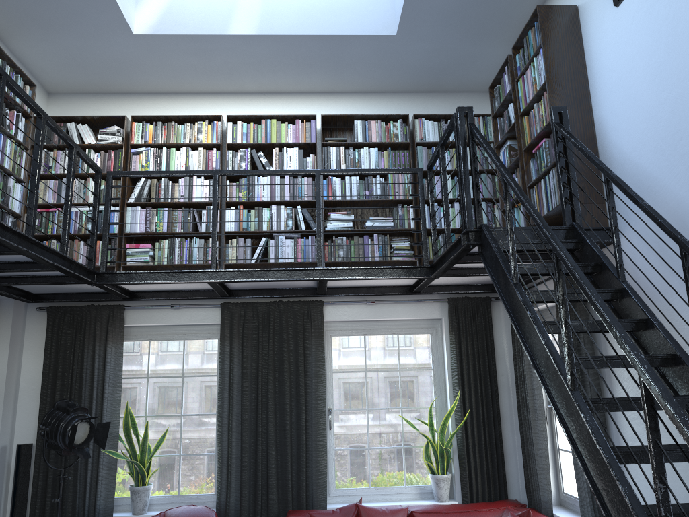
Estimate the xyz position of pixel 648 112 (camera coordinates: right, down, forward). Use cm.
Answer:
(170, -68, 332)

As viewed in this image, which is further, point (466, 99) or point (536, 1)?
point (466, 99)

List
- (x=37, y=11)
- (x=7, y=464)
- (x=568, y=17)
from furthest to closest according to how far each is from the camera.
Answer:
(x=7, y=464), (x=37, y=11), (x=568, y=17)

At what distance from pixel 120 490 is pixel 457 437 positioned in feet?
9.86

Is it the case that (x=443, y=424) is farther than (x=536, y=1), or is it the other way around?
(x=443, y=424)

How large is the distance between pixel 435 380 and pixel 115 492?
302 cm

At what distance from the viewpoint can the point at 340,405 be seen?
551 centimetres

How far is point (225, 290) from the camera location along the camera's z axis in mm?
5444

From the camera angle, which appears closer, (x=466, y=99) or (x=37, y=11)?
(x=37, y=11)

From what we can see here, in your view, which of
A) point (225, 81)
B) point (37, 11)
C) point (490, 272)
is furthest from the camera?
point (225, 81)

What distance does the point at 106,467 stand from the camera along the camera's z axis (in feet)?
16.5

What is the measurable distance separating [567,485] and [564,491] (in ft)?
0.23

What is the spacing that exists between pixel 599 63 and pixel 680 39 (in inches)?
33.7

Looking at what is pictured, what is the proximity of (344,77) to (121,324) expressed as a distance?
311 centimetres

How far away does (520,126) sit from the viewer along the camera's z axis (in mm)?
4518

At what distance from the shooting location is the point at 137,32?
5019 mm

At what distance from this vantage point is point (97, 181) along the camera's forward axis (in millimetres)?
4725

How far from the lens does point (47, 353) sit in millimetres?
5264

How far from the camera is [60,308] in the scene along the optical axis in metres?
5.35

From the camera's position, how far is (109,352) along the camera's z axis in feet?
17.4

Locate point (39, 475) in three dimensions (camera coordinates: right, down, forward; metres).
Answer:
(-2.55, 2.01, 4.98)

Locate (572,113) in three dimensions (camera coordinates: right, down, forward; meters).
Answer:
(1.52, -0.80, 3.96)

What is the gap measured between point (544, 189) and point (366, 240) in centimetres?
183
